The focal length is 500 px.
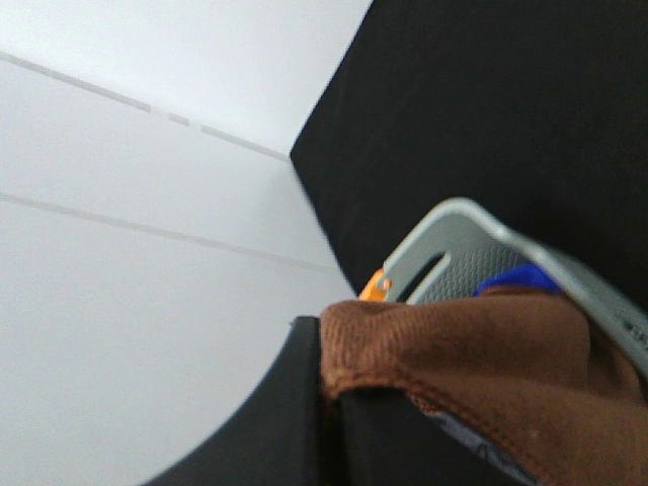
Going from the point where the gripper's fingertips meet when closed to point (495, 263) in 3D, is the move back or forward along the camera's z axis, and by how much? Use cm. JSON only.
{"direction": "forward", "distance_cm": 38.9}

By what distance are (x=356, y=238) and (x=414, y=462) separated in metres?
0.827

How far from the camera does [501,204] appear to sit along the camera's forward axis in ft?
2.138

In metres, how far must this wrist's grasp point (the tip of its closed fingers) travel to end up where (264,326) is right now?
0.599

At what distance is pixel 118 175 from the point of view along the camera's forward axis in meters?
0.793

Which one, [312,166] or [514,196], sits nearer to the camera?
[514,196]

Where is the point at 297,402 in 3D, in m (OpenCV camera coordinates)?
(-0.004, 0.029, 0.080)

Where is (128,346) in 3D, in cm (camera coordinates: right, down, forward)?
(-21.5, 13.9, 55.7)

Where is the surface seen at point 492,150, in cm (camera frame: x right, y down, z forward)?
(23.2, -9.6, 68.3)

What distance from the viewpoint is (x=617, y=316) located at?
375mm

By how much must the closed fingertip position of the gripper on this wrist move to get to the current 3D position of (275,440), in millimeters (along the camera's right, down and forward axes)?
(-6, -2, -52)

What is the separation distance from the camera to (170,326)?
0.612 meters

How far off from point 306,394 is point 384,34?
0.958 meters

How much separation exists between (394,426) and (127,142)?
0.895 meters

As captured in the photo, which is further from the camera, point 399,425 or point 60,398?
point 60,398

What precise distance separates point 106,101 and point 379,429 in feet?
3.272

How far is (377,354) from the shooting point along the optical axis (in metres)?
0.093

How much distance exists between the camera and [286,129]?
1141mm

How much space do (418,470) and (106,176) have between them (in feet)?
2.616

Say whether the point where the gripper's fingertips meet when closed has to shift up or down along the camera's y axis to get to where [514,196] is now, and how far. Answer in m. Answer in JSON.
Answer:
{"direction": "up", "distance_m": 0.062}

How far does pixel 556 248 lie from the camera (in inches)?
22.72

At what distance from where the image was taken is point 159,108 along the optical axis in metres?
1.010

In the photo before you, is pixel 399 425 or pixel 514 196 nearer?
pixel 399 425

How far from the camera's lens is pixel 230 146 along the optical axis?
1.079m

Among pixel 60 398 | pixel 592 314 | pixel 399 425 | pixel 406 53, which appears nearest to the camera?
pixel 399 425

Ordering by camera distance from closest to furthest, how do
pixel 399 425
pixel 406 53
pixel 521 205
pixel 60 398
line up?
pixel 399 425 → pixel 60 398 → pixel 521 205 → pixel 406 53

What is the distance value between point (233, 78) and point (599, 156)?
713 mm
